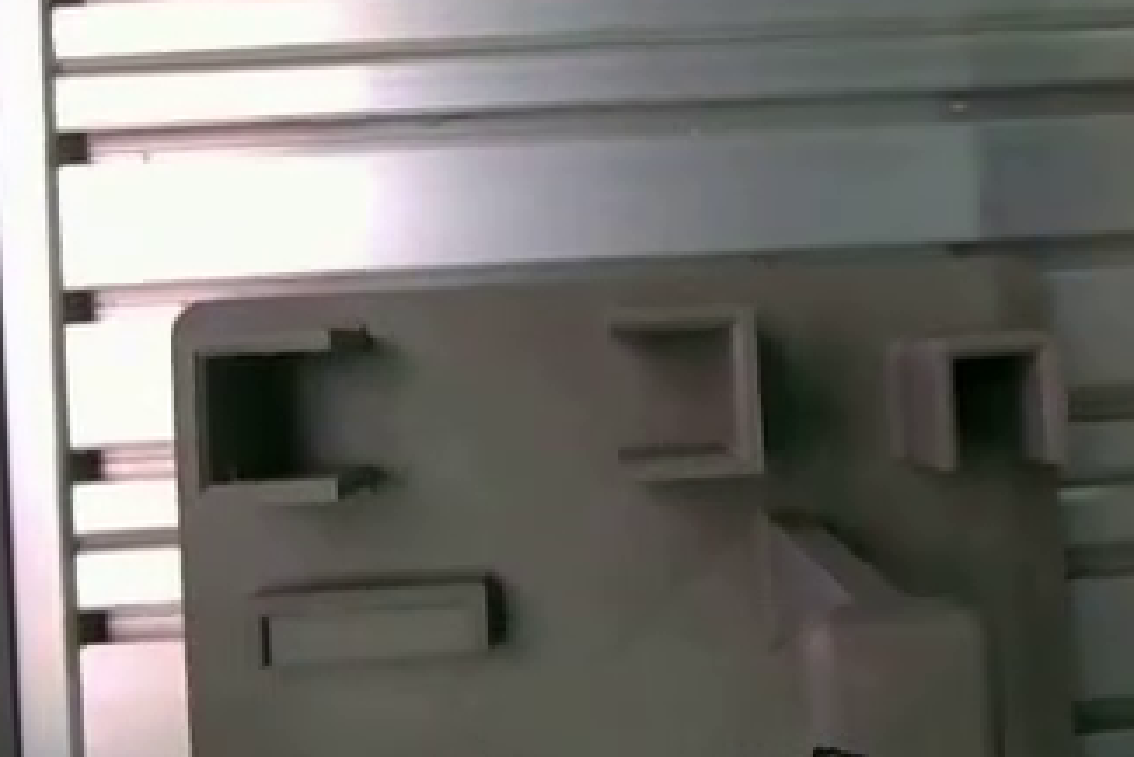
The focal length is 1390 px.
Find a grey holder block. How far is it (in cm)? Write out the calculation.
Position in the image: (975, 378)
Edges: (893, 405), (1064, 399)
Size in the image = √((1064 - 893)² + (405 - 399)²) = 171 px
Real size ≈ 4.2 cm
Depth = focal length · real size / size in the image = 1390 · 4.2 / 171 = 34.1 cm
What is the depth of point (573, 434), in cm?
34.0
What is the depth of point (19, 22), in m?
0.344
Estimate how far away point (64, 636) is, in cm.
33.9
